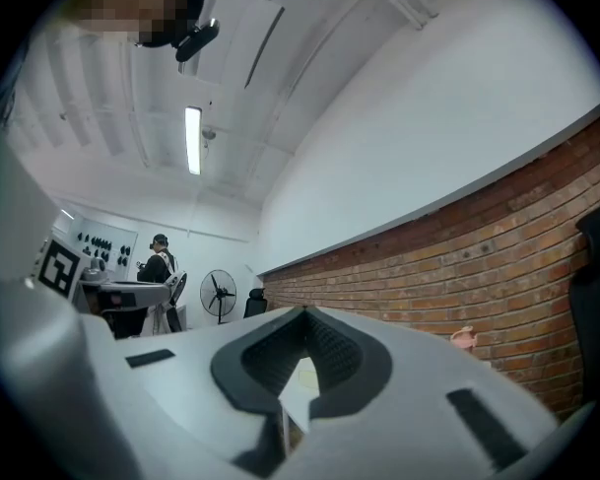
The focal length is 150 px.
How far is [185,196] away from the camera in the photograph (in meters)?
2.61

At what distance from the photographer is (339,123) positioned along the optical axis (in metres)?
1.12

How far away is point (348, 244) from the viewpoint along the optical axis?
104.5 centimetres

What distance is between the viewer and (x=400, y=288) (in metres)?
0.65

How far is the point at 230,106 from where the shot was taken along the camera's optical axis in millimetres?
1395

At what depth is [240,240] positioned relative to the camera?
9.759 feet

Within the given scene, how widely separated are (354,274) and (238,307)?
7.919ft

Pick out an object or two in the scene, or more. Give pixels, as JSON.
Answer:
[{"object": "cup", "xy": [466, 337]}]

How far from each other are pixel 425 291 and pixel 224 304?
103.68 inches

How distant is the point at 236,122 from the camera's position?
161.3 centimetres

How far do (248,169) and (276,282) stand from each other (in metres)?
2.01

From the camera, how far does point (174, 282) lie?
1337 millimetres

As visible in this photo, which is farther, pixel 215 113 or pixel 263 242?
pixel 263 242

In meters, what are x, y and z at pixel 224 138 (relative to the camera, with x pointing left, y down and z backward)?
(1.165, -1.520, -1.836)

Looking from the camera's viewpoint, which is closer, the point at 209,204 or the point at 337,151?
the point at 337,151

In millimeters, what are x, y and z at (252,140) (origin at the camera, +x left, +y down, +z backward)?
(713, -1462, -1884)

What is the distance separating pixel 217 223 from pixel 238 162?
1306 millimetres

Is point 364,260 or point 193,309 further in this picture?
point 193,309
